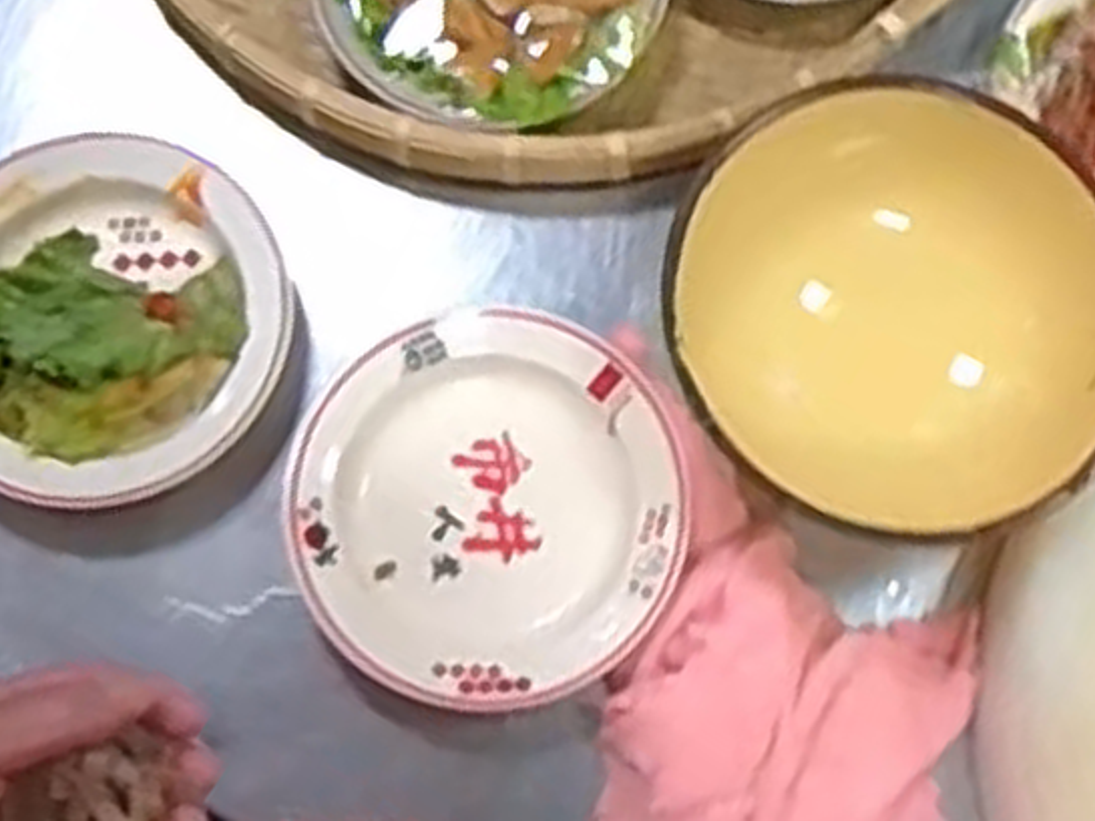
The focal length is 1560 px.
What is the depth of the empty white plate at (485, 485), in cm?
62.2
